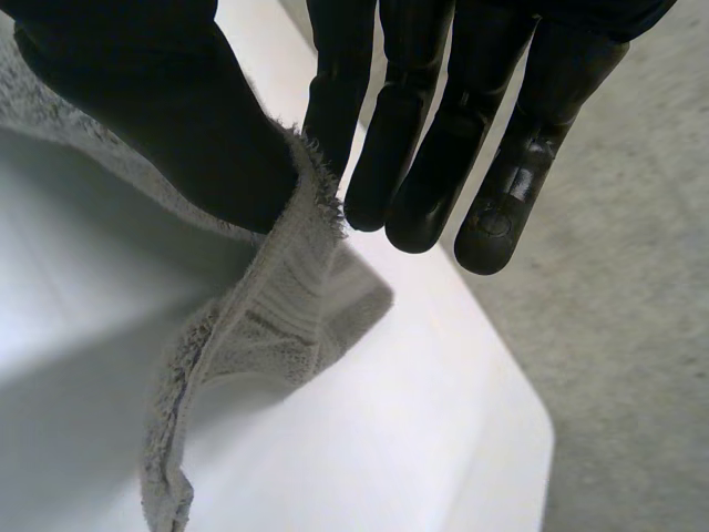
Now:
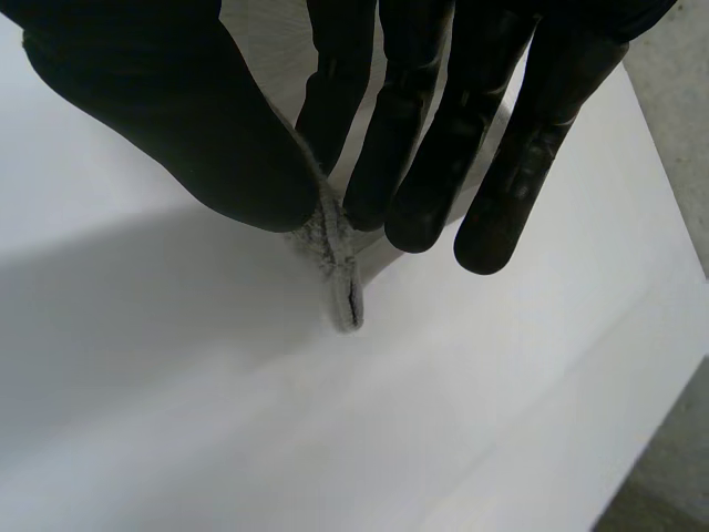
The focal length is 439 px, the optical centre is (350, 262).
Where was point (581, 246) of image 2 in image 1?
[416, 404]
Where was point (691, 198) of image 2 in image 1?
[499, 316]
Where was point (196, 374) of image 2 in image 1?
out of view
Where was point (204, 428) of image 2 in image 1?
out of view
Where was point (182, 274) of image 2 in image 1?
out of view
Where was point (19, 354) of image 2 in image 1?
out of view
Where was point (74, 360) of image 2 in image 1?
out of view
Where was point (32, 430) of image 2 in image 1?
out of view
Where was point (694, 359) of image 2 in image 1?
[542, 471]
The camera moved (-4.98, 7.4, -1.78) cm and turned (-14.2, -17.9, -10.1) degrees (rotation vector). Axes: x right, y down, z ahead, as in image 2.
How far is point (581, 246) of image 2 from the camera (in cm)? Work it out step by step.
Match in image 1: (416, 404)
Lens distortion: small
Without the rotation = (416, 404) rotated by (14.2, 17.9, 10.1) degrees = (542, 320)
Parallax in y = 320 - 246 = 74 px
Pixels from centre = 320 - 262 = 58 px
Depth = (focal length * move down - pixels from centre * move ahead) / parallax = (439 * 7.4 - 58 * (-1.78)) / 74 = (3248.6 - (-103.24)) / 74 = 3351.84 / 74 = 45.3 cm
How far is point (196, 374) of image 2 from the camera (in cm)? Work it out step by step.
Match in image 1: out of view, so can't triangulate
Depth by eye ≈ 22.0 cm
